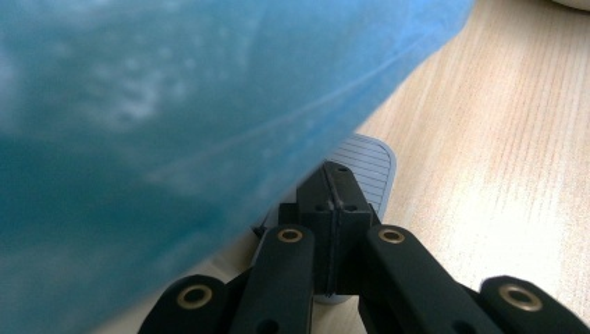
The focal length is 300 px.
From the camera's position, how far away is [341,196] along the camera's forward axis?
0.267 feet

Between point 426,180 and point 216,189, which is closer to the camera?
point 216,189

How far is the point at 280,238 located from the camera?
71 millimetres

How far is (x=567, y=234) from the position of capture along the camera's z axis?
0.346ft

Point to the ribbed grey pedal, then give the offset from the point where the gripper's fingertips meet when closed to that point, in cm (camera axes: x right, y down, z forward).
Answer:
[369, 163], offset (2.3, -0.9, 1.8)

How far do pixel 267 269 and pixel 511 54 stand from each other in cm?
16.6

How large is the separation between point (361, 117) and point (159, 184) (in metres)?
0.094

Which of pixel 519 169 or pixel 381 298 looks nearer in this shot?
pixel 381 298

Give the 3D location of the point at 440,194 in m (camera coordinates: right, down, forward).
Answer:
(0.058, 0.011, 0.121)

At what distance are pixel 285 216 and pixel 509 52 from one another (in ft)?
0.490

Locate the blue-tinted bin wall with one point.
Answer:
(139, 124)

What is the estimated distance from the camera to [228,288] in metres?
0.060

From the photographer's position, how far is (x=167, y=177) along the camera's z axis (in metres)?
0.095

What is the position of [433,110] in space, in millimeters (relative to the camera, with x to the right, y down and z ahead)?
(65, -27, 142)

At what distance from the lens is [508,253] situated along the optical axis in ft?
0.346

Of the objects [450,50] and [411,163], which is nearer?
[411,163]

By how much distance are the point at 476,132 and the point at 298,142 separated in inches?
3.29

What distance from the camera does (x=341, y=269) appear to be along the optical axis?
7.8 centimetres

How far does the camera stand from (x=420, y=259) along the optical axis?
62mm
